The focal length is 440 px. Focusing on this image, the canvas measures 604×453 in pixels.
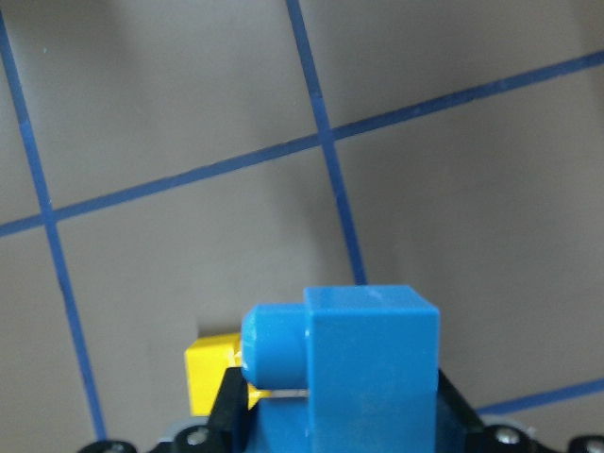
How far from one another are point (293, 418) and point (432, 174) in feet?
0.861

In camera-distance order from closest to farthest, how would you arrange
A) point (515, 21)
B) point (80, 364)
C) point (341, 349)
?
point (341, 349)
point (515, 21)
point (80, 364)

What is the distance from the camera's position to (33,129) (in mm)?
362

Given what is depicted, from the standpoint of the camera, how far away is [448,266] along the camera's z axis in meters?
0.349

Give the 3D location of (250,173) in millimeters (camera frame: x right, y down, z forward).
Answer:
(-45, -43, 355)

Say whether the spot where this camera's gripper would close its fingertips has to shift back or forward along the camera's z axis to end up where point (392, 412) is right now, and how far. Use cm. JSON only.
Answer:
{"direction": "back", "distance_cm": 3.7}

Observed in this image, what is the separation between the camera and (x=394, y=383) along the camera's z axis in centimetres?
12.3

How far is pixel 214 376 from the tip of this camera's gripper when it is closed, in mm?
198

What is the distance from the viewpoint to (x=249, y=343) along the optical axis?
13.8 cm

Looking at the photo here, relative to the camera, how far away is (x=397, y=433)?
0.122m

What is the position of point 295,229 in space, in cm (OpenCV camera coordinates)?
(-0.8, 0.3, 35.4)

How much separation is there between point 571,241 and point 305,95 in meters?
0.241

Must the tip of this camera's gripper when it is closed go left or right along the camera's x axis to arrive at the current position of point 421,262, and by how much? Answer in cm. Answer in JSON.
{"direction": "right", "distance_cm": 8.1}

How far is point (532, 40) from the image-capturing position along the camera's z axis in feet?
1.118

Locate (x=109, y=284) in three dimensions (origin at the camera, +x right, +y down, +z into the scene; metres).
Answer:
(-0.164, 0.049, 0.363)

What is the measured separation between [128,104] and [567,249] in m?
0.372

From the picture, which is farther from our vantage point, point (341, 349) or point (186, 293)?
point (186, 293)

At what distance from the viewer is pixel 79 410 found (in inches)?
14.42

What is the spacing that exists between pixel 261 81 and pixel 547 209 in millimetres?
249

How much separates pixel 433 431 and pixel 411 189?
0.253m

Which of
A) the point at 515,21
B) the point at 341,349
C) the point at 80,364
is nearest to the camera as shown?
the point at 341,349

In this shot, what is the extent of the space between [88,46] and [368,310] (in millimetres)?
349

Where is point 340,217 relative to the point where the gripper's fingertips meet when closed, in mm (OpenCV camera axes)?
(16, -65, 192)

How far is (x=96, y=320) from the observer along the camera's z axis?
36.4cm

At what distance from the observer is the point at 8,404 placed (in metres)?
0.369

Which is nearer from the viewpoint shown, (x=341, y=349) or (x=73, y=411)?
(x=341, y=349)

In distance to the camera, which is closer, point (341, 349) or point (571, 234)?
point (341, 349)
